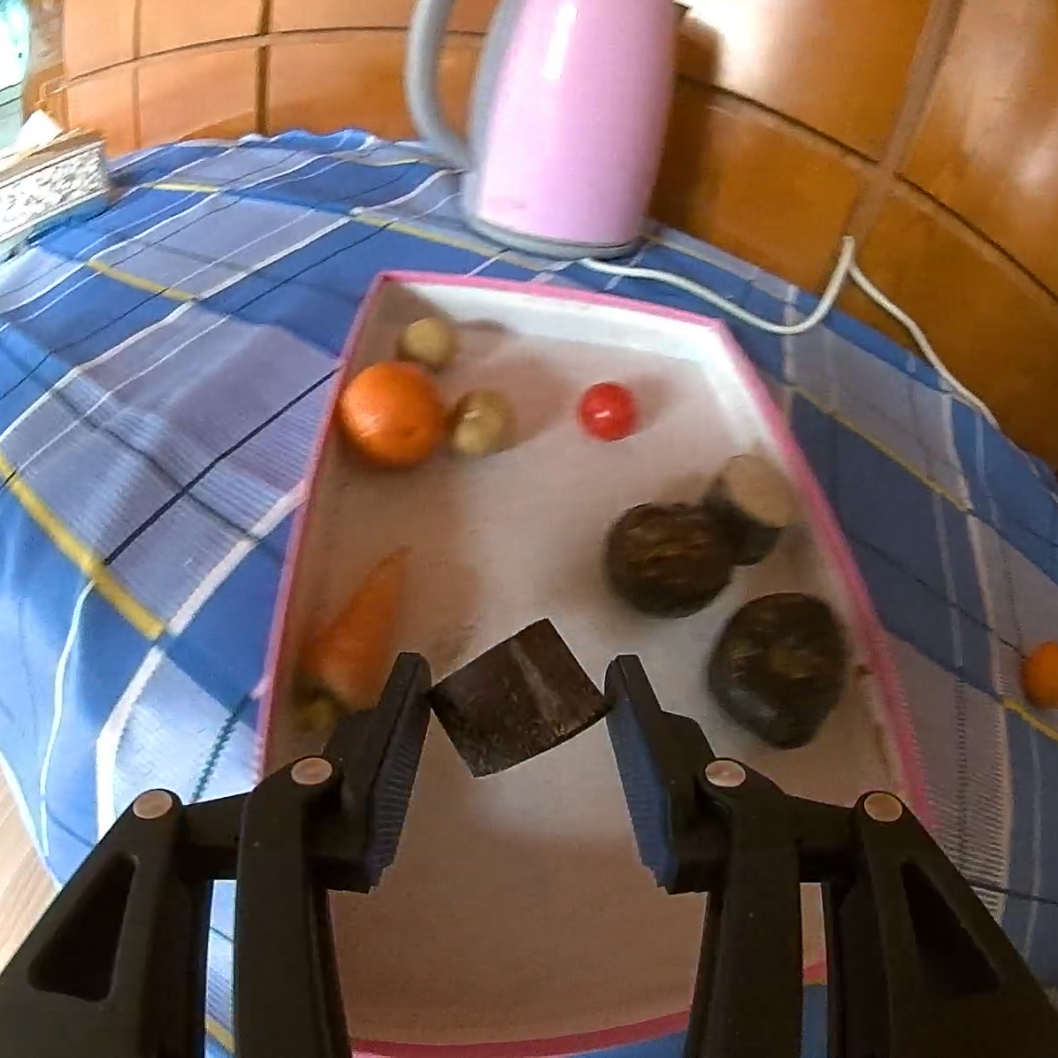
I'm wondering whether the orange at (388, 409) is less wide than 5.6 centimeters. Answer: Yep.
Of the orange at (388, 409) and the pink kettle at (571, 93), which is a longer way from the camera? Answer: The pink kettle is more distant.
